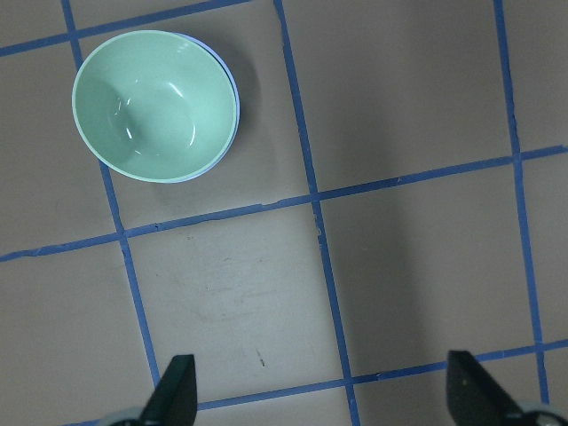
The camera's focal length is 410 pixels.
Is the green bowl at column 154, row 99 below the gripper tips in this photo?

no

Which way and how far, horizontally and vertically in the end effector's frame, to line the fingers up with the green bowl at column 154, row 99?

0.165 metres to the left, then 0.152 metres up

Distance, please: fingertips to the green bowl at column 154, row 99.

approx. 0.396 metres

